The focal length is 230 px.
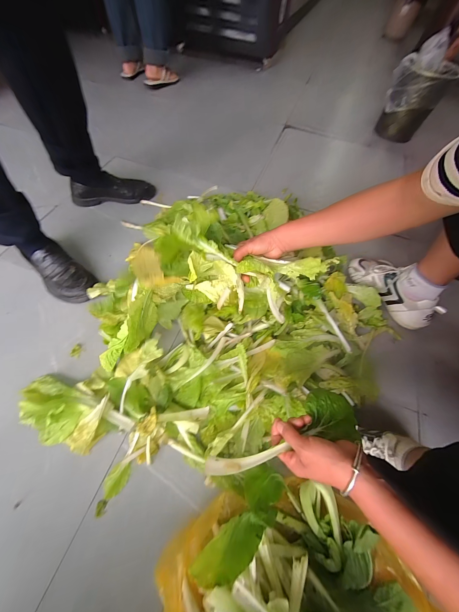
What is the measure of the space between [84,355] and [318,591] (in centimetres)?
61.1

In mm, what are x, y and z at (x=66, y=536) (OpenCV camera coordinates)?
(-296, 415, 412)

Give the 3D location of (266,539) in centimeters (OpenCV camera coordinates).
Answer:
(5.8, 36.8, 36.2)

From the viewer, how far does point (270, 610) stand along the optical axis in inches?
11.52

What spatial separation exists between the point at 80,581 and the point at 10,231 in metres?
0.68

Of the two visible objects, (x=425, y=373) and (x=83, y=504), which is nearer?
(x=83, y=504)

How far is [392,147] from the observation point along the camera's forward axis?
3.810 feet

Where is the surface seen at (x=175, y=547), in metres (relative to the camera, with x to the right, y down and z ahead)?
(-0.090, 0.401, 0.381)

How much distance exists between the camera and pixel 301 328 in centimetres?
58.3

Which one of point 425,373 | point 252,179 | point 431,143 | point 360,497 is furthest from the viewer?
point 431,143

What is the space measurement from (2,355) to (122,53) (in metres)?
1.60

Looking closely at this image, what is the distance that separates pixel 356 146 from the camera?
3.726ft

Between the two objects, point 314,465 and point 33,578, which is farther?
point 33,578

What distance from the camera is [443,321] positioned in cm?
64.4

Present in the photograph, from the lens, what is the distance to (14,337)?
564 mm

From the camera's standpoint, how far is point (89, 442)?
1.446 ft

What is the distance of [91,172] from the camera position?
70.3 centimetres

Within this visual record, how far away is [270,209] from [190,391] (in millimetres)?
504

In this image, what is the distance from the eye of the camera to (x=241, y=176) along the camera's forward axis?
3.844 ft

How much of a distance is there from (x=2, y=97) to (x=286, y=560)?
182.7cm

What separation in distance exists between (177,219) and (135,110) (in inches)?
48.34

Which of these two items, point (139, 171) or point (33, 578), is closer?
point (33, 578)

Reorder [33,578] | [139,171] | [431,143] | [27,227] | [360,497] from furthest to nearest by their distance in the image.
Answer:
[431,143] → [139,171] → [27,227] → [33,578] → [360,497]
